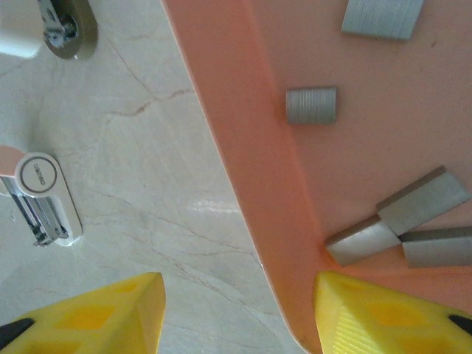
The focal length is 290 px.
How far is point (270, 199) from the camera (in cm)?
9.7
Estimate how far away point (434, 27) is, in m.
0.087
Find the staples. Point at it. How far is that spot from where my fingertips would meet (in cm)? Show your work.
Where the fingertips would meet: pixel (237, 287), depth ≈ 9.3 cm
Staples: pixel (310, 105), depth ≈ 10.6 cm
Ahead = object depth − fingertip depth = 10.6 − 9.3 = 1.3 cm
Right of the fingertips ≈ 2.7 cm
Down from the fingertips ≈ -6.2 cm
Distance = √(ahead² + right² + down²) = √(1.3² + 2.7² + (-6.2)²) = 6.9 cm
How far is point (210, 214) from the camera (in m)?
0.147
